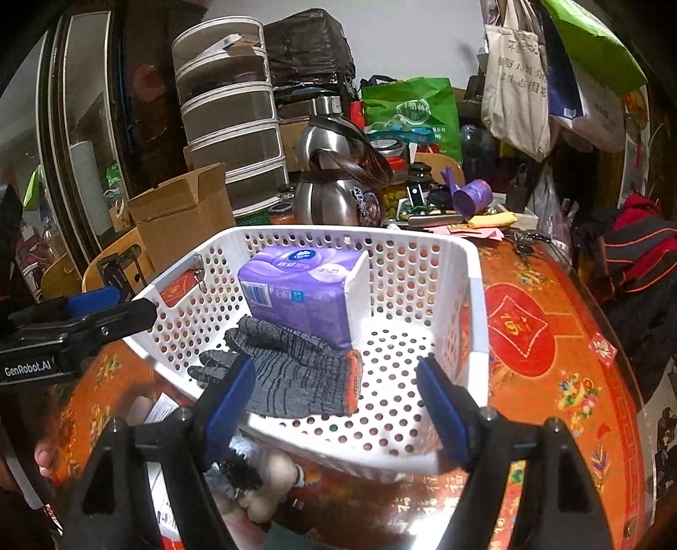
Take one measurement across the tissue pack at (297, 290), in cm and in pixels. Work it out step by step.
Physical size ≈ 8.6 cm
Edge pixels: (291, 329), (305, 247)
Apparent size = √((305 − 291)² + (329 − 247)²) = 83 px
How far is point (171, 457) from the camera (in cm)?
5.2
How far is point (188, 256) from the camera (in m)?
0.276
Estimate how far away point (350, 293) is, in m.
0.219
